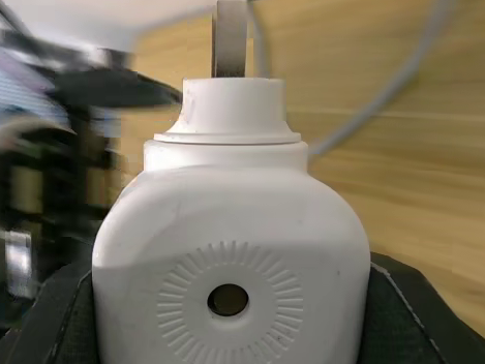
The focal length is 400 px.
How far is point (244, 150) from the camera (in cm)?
7.8
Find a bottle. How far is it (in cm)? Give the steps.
Position in the image: (232, 261)
Edge pixels: (94, 251), (369, 251)
Size in the image = 369 − 94 = 275 px
Physical size ≈ 5.4 cm
Distance = focal length × physical size / size in the image = 400 × 5.4 / 275 = 7.9 cm
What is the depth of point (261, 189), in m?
0.076
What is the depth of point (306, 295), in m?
0.079
